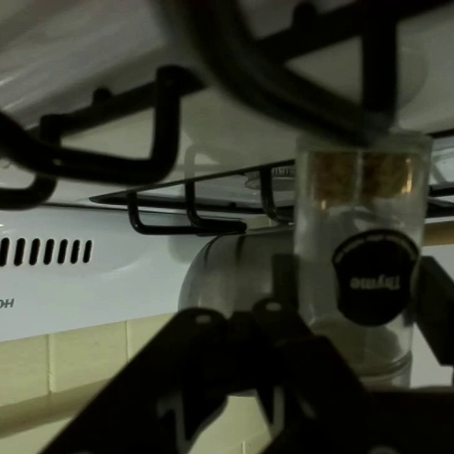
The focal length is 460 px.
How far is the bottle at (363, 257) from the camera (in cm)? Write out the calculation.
Real size ≈ 3.8 cm
Opposite edges: (295, 252), (418, 261)
Size in pixels = √((418 − 295)² + (261 − 252)²) = 123 px
Distance from the camera = focal length × real size / size in pixels = 460 × 3.8 / 123 = 14.2 cm
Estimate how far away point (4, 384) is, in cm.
38.9
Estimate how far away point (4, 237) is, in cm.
32.3
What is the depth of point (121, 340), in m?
0.47
